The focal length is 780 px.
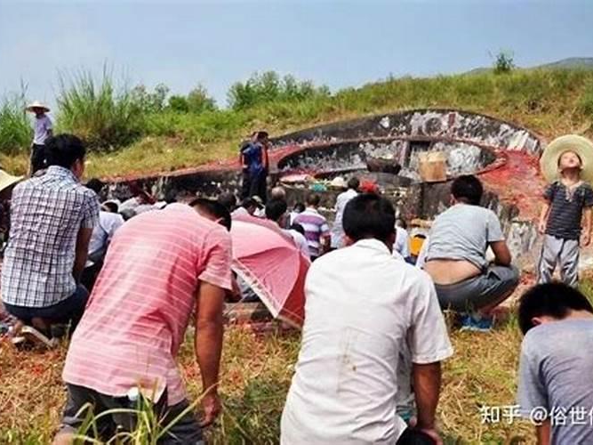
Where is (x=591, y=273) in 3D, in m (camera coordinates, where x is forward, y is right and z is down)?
(7.52, 2.84, 0.49)

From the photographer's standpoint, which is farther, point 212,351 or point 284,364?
point 284,364

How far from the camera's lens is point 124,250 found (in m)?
3.00

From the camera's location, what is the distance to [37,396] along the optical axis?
4.16 meters

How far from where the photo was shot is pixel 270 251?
5.02 metres

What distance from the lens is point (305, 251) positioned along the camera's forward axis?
662cm

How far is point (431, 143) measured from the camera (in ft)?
56.2

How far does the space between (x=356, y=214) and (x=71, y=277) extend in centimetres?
224

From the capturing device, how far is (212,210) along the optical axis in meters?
3.29

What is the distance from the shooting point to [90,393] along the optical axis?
2.90 metres

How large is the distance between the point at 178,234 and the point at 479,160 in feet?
43.5

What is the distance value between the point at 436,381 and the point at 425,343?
0.15 meters

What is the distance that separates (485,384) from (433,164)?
9.36m

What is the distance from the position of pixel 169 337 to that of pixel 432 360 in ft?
3.20

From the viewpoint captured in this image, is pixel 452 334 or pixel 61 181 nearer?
pixel 61 181

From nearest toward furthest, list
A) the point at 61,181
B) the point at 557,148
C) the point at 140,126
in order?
1. the point at 61,181
2. the point at 557,148
3. the point at 140,126

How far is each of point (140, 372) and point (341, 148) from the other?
50.1 feet

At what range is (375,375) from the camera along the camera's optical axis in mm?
2589

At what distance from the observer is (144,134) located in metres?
22.0

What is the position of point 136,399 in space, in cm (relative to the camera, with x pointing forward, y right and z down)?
(279, -57, 63)

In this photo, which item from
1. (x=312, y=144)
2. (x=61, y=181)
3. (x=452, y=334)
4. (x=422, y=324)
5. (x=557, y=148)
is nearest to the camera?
(x=422, y=324)

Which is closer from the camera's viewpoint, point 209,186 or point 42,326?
point 42,326

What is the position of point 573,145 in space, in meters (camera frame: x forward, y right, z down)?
(6.44, 2.29, -0.63)
